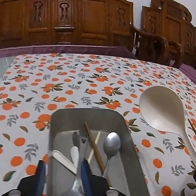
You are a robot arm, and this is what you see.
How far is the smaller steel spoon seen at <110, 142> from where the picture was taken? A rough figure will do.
Approximately 25 centimeters
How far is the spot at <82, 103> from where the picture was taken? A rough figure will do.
Approximately 36 centimeters
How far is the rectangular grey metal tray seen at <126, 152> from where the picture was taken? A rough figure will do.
Approximately 23 centimeters
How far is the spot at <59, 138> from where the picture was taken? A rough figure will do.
Approximately 26 centimeters
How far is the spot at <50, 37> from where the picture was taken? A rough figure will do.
Approximately 116 centimeters
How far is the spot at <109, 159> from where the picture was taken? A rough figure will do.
Approximately 24 centimeters
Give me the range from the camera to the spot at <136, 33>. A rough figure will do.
Approximately 116 centimeters
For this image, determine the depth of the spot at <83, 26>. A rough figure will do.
Approximately 119 centimeters
